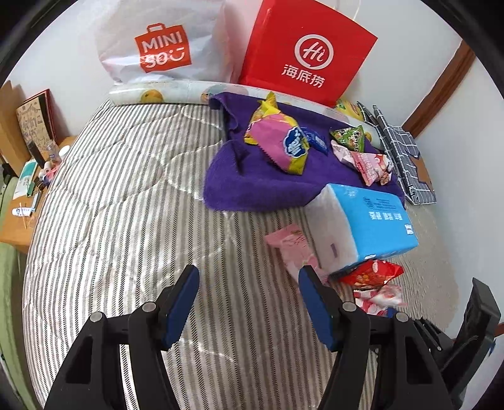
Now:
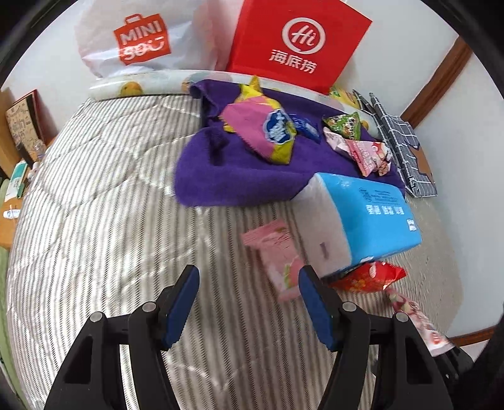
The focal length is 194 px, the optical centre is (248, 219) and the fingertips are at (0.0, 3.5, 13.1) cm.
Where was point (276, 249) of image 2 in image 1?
[294, 248]
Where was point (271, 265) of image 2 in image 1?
[290, 262]
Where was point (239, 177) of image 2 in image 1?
[262, 187]
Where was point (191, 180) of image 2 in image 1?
[219, 188]
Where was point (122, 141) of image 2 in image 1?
[147, 147]
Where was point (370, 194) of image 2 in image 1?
[372, 202]
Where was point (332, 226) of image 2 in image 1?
[340, 229]
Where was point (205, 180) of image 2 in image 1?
[232, 189]
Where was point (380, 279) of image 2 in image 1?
[381, 275]
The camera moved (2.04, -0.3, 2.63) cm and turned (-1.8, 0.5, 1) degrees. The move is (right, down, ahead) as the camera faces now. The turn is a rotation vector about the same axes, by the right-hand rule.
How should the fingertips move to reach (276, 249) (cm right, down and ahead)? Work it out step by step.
Same point in image 1: (294, 248)
Lens distortion: too large to triangulate
Depth: about 15.2 cm
Right of the camera = (x - centre x) * depth / focal length = (276 - 248) * 15.2 / 194 = 2.2 cm
Down from the camera = (y - centre y) * depth / focal length = (249 - 219) * 15.2 / 194 = 2.4 cm
From the fingertips = (right, down, depth) - fingertips = (2.2, 2.4, 15.2) - (0.0, 3.5, 13.1) = (2.2, -1.1, 2.1) cm
Between the fingers? no
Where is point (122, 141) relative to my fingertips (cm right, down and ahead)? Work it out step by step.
Same point in image 1: (147, 147)
Lens distortion: too large to triangulate
Depth: about 19.3 cm
Right of the camera: about -16.1 cm
Down from the camera: about -9.9 cm
From the fingertips = (right, down, depth) - fingertips = (-16.1, -9.9, 19.3) - (0.0, 3.5, 13.1) = (-16.1, -13.4, 6.2) cm
Between the fingers? no
